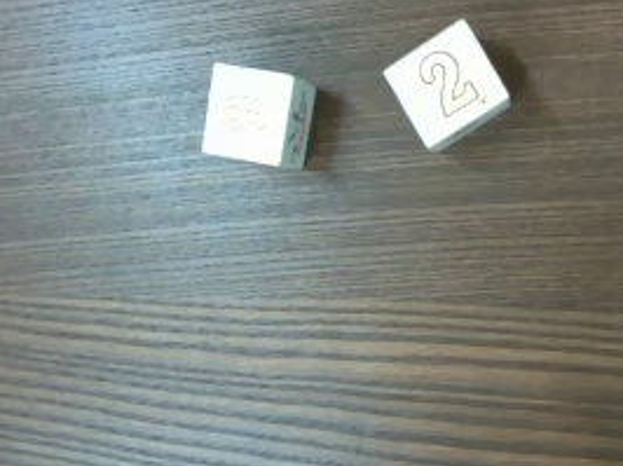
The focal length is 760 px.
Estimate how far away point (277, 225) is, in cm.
28.9
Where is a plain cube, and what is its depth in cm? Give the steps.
Position in the image: (446, 83)
Edges: (423, 45), (473, 129)
Size in the image = √((473 - 423)² + (129 - 45)²) = 98 px
Physical size ≈ 3.1 cm
Distance from the camera = focal length × physical size / size in the image = 760 × 3.1 / 98 = 24.0 cm
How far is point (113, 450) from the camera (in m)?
0.320
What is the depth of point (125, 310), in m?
0.308
